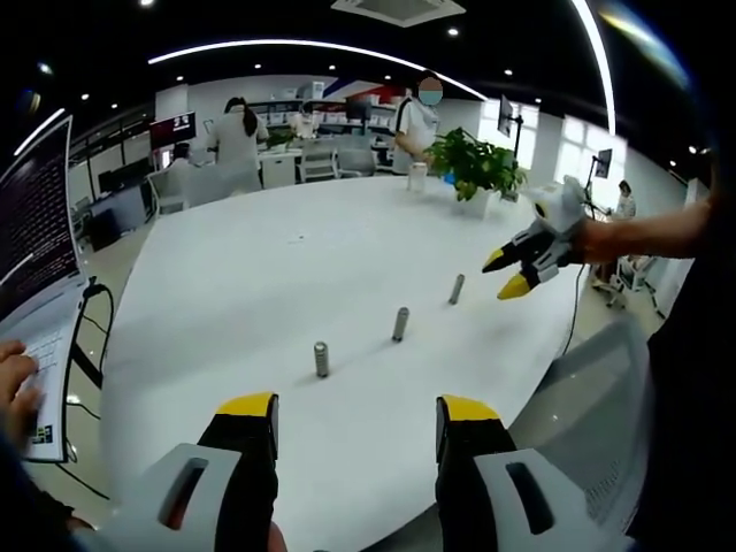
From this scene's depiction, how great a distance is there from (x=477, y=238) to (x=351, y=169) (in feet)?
6.165

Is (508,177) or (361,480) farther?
(508,177)

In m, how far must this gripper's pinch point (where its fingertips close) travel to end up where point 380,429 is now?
0.157

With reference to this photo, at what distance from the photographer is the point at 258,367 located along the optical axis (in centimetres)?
29.1

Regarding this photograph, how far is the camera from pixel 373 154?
2345 millimetres

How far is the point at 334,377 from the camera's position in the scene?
29.0 centimetres

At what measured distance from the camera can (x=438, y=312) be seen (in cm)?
40.1

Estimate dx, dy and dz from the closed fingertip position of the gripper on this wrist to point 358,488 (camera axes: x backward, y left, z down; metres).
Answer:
(-0.064, 0.007, 0.140)

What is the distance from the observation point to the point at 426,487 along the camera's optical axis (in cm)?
17.9

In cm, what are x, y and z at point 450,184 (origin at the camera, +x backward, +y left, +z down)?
(-137.6, -56.0, -64.6)

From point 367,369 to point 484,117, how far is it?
21.444ft

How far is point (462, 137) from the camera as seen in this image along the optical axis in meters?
0.756

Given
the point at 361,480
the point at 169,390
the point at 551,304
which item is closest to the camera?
the point at 361,480

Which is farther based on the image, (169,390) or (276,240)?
(276,240)

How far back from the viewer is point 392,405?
26.2 cm

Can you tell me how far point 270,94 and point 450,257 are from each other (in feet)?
19.180

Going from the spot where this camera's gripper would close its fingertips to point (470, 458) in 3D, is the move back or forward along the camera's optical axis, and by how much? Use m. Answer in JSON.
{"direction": "back", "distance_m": 0.058}

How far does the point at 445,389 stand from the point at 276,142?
375.4 centimetres

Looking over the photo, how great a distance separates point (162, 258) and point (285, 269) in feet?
1.309

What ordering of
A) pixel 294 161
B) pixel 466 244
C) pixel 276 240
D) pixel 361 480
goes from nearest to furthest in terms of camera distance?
pixel 361 480, pixel 276 240, pixel 466 244, pixel 294 161

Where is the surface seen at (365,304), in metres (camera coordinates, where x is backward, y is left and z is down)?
(-0.410, -0.006, 0.030)

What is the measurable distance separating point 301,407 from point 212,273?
368 millimetres

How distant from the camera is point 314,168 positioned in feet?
9.241

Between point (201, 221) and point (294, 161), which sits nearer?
point (201, 221)

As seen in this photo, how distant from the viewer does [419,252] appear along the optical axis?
0.571m

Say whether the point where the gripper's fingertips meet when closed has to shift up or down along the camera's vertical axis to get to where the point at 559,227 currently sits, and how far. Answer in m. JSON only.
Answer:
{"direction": "up", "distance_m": 0.136}

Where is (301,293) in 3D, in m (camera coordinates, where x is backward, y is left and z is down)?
(-0.421, 0.105, 0.013)
